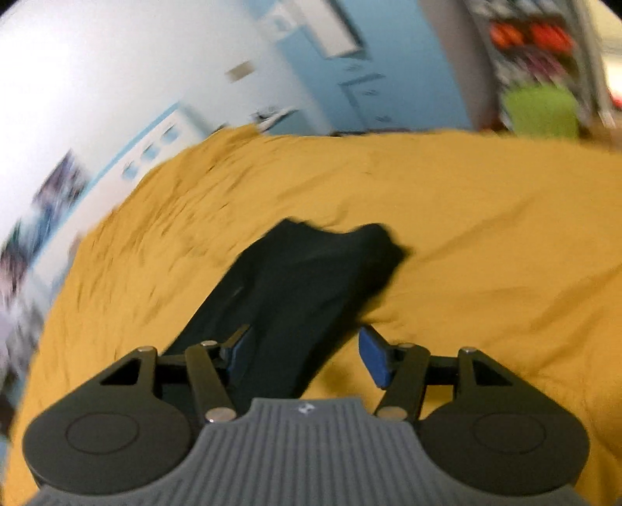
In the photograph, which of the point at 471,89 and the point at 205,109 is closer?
the point at 471,89

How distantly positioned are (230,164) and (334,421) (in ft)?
3.640

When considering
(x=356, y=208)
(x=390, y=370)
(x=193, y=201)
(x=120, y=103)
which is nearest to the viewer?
(x=390, y=370)

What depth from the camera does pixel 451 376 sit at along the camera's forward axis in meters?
0.081

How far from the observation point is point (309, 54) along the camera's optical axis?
1688mm

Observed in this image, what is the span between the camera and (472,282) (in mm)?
188

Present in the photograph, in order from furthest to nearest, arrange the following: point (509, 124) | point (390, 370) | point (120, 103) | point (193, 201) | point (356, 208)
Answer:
1. point (120, 103)
2. point (509, 124)
3. point (193, 201)
4. point (356, 208)
5. point (390, 370)

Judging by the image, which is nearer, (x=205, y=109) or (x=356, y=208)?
(x=356, y=208)

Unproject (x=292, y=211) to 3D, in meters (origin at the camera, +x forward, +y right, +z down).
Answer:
(0.440, -0.024, -0.079)

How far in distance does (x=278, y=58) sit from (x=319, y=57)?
1.422 ft

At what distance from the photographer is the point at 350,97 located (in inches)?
70.15

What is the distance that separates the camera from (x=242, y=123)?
193.1 cm

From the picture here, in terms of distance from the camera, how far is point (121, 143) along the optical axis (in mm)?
1579

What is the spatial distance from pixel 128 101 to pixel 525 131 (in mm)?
2272

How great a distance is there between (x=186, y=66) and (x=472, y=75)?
71.81 inches

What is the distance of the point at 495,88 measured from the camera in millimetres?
1220

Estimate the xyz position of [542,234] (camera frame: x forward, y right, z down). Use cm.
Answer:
(17.8, 18.4, -2.3)

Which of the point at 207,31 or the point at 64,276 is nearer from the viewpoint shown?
the point at 64,276

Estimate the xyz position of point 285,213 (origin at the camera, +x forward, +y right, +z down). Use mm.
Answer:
(449, -36, -78)

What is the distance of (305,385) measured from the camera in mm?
173

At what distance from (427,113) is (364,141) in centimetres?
127.3

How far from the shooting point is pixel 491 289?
0.175 metres

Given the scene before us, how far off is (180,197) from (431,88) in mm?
1364
